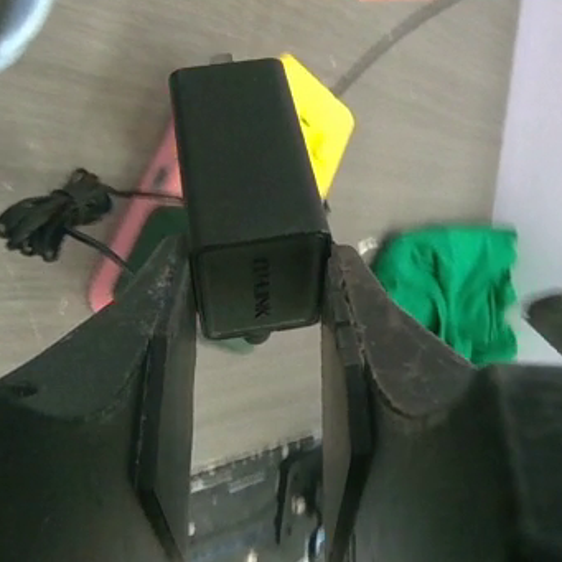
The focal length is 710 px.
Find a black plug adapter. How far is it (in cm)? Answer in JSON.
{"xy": [248, 198], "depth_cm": 13.0}
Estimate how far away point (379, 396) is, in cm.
7.2
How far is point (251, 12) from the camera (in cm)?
45.9
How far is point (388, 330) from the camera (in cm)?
9.7
